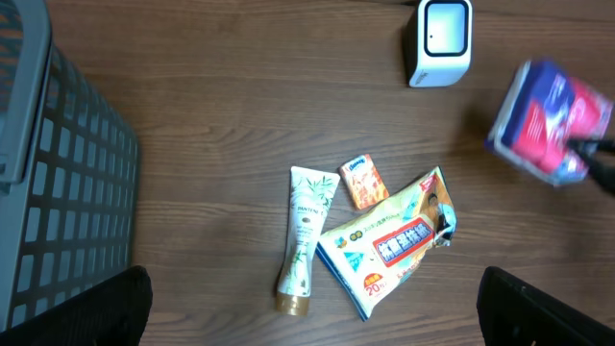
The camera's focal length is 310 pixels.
Q1. The orange box is how far from the camera (inches)?
A1. Approximately 19.0 inches.

Q2. Find the distance between the white Pantene tube and the camera. Answer in inches.
A2. 18.9 inches, roughly.

Q3. The orange box, length end to end (inches)?
A3. I make the orange box about 2.9 inches.

Q4. Before I do anything, I need to know how wide the orange box is. Answer in inches.
A4. Around 2.0 inches, I'd say.

